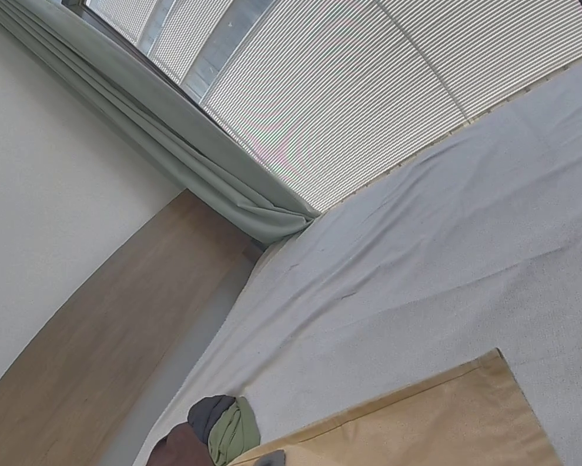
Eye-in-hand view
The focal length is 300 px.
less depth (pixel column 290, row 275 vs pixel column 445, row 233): Pixel column 445, row 233.
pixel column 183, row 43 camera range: 1183mm.
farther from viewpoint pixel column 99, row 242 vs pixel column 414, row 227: Pixel column 99, row 242.
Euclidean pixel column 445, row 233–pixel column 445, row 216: 58mm.
